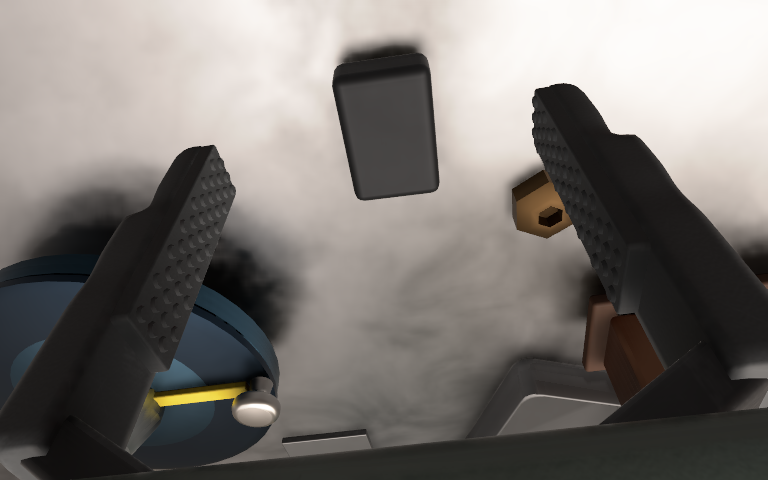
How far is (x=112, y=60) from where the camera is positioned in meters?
0.19

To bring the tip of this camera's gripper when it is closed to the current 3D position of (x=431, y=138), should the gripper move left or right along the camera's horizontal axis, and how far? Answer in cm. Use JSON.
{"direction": "right", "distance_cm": 2.1}

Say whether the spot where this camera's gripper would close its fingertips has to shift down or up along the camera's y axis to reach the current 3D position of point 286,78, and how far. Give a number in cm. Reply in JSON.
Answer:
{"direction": "up", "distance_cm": 3.8}

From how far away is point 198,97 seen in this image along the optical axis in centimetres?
20.2

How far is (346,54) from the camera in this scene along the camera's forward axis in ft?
0.63

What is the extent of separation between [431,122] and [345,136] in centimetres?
3.3

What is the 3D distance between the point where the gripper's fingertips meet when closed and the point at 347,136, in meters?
0.06

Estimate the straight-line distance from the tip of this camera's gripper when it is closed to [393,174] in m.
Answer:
0.07

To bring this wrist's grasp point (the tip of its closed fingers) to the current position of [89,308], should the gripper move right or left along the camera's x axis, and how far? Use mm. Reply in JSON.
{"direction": "left", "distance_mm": 48}

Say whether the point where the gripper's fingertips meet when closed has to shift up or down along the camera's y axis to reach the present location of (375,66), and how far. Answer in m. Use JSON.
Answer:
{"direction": "up", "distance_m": 0.037}

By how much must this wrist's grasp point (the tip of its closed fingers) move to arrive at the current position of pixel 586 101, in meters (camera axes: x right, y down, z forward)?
(0.047, -0.006, -0.020)

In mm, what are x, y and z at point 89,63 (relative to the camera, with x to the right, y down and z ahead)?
(-112, -67, 193)

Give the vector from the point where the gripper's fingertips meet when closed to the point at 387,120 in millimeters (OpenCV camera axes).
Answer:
(4, -19, 57)

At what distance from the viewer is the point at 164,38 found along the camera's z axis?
0.19m

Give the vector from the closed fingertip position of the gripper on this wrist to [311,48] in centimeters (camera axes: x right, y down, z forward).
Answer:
(-2.5, -4.7, 5.8)

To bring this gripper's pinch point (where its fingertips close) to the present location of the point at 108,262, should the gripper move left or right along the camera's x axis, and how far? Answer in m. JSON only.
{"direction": "left", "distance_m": 0.051}

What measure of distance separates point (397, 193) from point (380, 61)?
0.173 ft

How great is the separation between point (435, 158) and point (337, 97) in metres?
0.05

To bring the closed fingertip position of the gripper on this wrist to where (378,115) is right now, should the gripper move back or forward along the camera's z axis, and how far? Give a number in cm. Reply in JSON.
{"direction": "forward", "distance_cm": 5.6}

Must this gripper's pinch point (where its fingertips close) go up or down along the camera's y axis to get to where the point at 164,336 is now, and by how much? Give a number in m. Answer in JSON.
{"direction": "down", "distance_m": 0.043}
